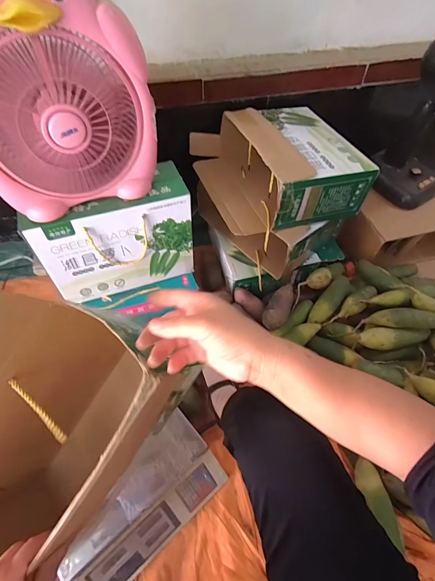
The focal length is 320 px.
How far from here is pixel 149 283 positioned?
2.898 ft

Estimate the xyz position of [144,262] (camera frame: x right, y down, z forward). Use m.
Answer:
(-0.189, -0.073, 0.821)

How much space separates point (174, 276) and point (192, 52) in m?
0.63

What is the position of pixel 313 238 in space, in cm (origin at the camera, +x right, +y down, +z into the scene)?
(26.0, -14.1, 85.4)

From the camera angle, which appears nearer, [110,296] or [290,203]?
[290,203]

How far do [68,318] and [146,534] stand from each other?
1.734 feet

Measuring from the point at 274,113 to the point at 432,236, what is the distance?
75.5 centimetres

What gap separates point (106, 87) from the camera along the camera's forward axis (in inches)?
24.85

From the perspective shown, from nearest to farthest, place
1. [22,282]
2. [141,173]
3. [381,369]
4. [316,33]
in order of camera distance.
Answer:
1. [141,173]
2. [381,369]
3. [316,33]
4. [22,282]

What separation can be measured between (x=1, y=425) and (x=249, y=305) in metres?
0.66

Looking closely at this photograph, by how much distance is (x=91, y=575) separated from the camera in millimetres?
584

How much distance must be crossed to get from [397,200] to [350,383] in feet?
3.19

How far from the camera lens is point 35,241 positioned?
65.3 cm

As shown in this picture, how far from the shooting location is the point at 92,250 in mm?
734

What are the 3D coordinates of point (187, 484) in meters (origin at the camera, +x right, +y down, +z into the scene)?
(-0.066, 0.419, 0.684)

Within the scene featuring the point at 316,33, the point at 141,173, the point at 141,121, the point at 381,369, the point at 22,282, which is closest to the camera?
the point at 141,121

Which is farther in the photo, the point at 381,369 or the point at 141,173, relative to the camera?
the point at 381,369

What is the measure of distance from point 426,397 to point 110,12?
38.89 inches

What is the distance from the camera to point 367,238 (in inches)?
40.20

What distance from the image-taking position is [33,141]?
55.7cm

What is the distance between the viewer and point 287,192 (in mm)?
702

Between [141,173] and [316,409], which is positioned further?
[141,173]

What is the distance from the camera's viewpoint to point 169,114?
3.792 ft
